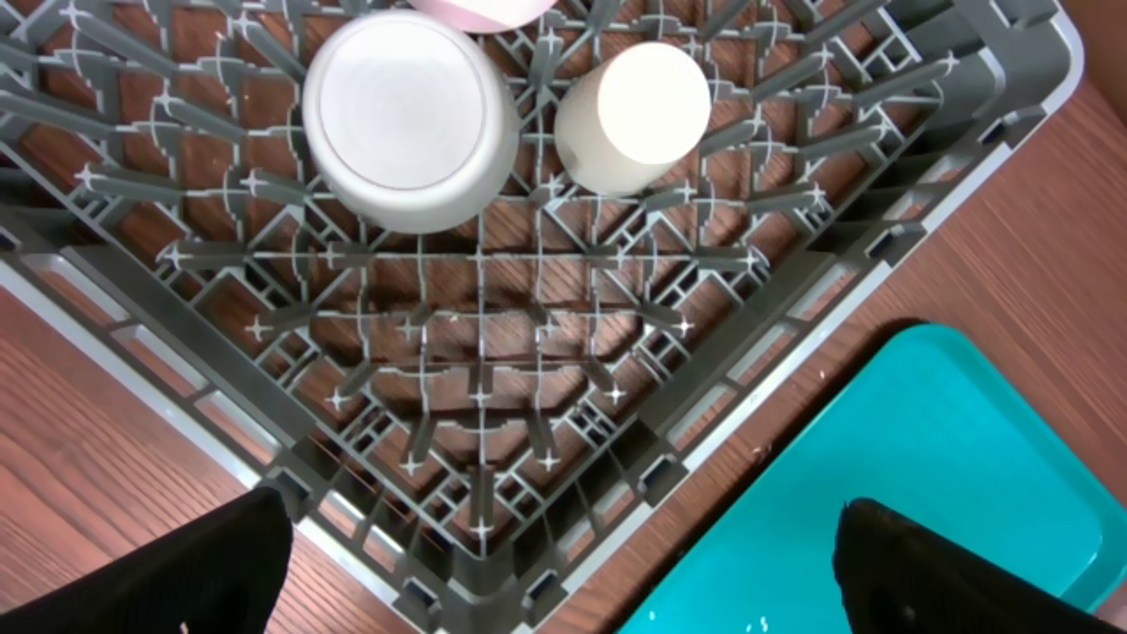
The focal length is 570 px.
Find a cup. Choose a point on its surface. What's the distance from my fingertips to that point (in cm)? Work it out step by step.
Where the fingertips would meet: at (559, 521), depth ≈ 9.5 cm
Cup: at (409, 108), depth ≈ 28.0 cm
Forward = object depth − fingertip depth = 28.0 − 9.5 = 18.5 cm
Right of the fingertips ≈ -7.5 cm
Down from the fingertips ≈ -13.7 cm
Total distance = √(forward² + right² + down²) = √(18.5² + (-7.5)² + (-13.7)²) = 24.2 cm
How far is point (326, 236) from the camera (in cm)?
35.9
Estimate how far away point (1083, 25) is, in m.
0.407
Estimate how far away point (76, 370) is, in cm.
36.4
